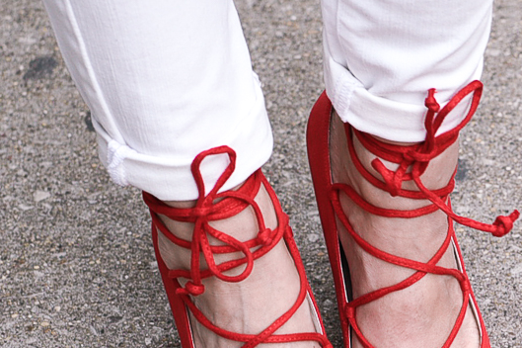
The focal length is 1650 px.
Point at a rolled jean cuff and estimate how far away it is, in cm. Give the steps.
Location: (181, 164)
Edge pixels: (111, 179), (272, 137)
Span in pixels = √((272 - 111)² + (179 - 137)²) = 166 px
True span ≈ 9.6 cm
Depth = focal length × true span / span in pixels = 1650 × 9.6 / 166 = 95.4 cm
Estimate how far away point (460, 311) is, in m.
1.07
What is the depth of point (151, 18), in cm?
89.6
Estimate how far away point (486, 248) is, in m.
1.17
